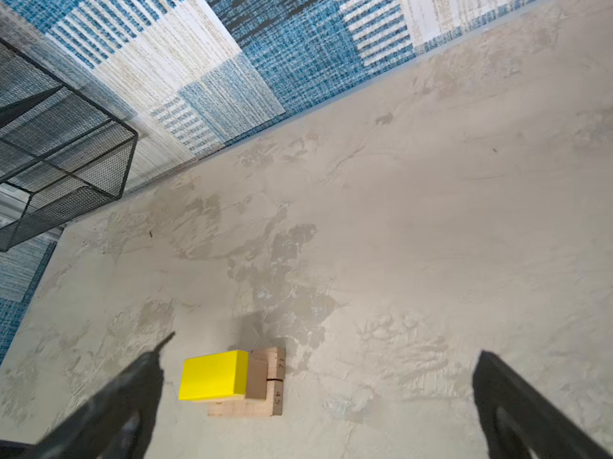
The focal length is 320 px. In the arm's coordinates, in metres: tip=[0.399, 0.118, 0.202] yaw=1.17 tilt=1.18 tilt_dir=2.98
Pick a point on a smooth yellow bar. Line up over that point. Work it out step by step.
Smooth yellow bar: at (214, 377)
Spot straight below the gripper: (444, 419)
Offset right in the image: about -0.166 m
Offset up in the image: about 0.030 m
Image right, in the arm's axes = (cos(yaw), sin(yaw)) = (cos(1.17), sin(1.17)) = (0.390, 0.921)
Image up, in the arm's axes = (-sin(yaw), cos(yaw)) = (-0.921, 0.390)
Move = offset right * image right + offset up * image up = -0.166 * (0.390, 0.921) + 0.030 * (-0.921, 0.390) = (-0.092, -0.141) m
Goal = tip + move = (0.399, 0.118) + (-0.092, -0.141) = (0.307, -0.023) m
Distance to move = sqrt((-0.092)^2 + (-0.141)^2) = 0.168 m
Lined up before moving (within 0.02 m)? 0.168 >= 0.02, so no
